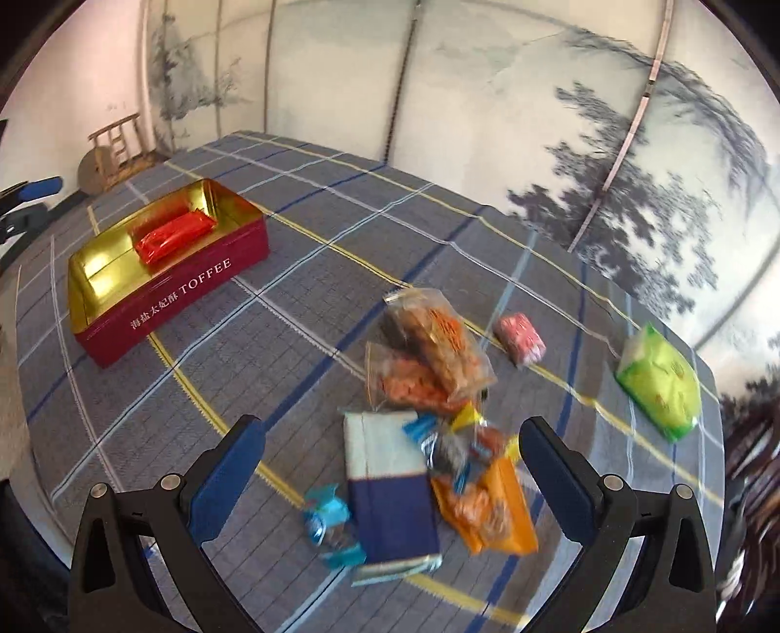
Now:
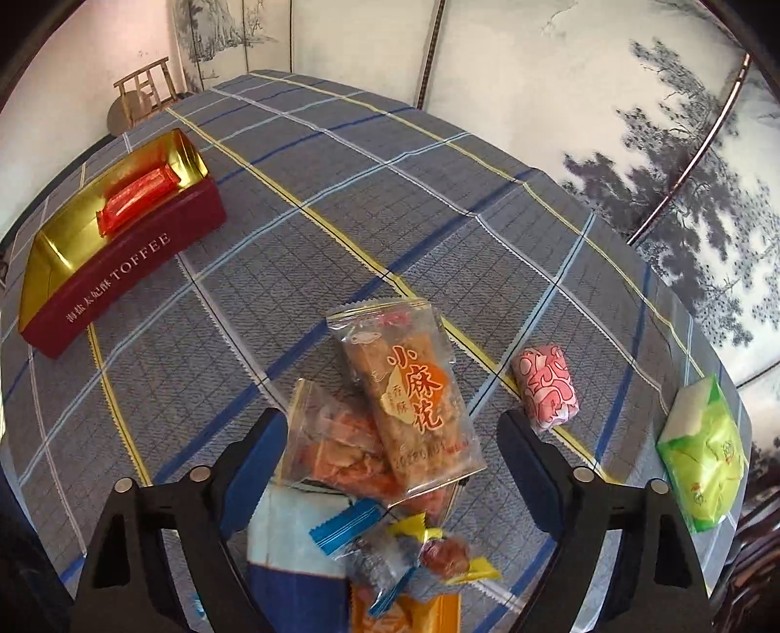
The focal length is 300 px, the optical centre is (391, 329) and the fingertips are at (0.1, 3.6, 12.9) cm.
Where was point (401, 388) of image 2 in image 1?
[439, 330]
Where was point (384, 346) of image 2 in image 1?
[423, 309]
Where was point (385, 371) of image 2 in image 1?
[428, 321]
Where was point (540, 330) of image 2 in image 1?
[509, 310]
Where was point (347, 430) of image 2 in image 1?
[406, 367]
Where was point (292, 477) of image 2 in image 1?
[375, 404]
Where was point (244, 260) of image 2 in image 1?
[296, 279]
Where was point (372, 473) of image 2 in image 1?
[428, 390]
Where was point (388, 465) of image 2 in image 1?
[437, 385]
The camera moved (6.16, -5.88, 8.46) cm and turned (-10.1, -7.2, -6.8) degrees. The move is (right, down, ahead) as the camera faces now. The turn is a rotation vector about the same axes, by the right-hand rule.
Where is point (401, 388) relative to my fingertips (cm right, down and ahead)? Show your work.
Same point in image 1: (439, 330)
Lens distortion: small
Without the rotation = (439, 330) rotated by (10.1, 7.2, 6.8) degrees = (482, 284)
Shift in y = 284 - 388 = -104 px
Pixels from centre = 284 - 329 = -45 px
Depth = (focal length * move down - pixels from centre * move ahead) / shift = (300 * (-5.88) - (-45) * 8.46) / (-104) = (-1764 - (-380.7)) / (-104) = -1383.3 / (-104) = 13.3 cm
Right of the camera = (x - centre x) * depth / focal length = (401 - 391) * 13.3 / 300 = 0.4 cm
Down from the camera = (y - centre y) * depth / focal length = (388 - 329) * 13.3 / 300 = 2.6 cm
Offset = (right, down, depth) - fingertips = (0.4, 2.6, 13.3) - (0.1, 3.6, 12.9) = (0.3, -1.0, 0.4) cm
If I closed now, would that point be between the fingertips? maybe
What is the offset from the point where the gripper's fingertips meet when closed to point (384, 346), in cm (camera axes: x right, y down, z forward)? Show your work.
Same point in image 1: (423, 309)
Lens distortion: small
Without the rotation = (423, 309) rotated by (10.1, 7.2, 6.8) degrees = (469, 260)
Shift in y = 260 - 346 = -86 px
Pixels from centre = 260 - 329 = -69 px
Depth = (focal length * move down - pixels from centre * move ahead) / shift = (300 * (-5.88) - (-69) * 8.46) / (-86) = (-1764 - (-583.74)) / (-86) = -1180.26 / (-86) = 13.7 cm
Right of the camera = (x - centre x) * depth / focal length = (384 - 391) * 13.7 / 300 = -0.3 cm
Down from the camera = (y - centre y) * depth / focal length = (346 - 329) * 13.7 / 300 = 0.8 cm
Offset = (right, down, depth) - fingertips = (-0.3, 0.8, 13.7) - (0.1, 3.6, 12.9) = (-0.4, -2.8, 0.8) cm
If I closed now, would that point be between the fingertips? no
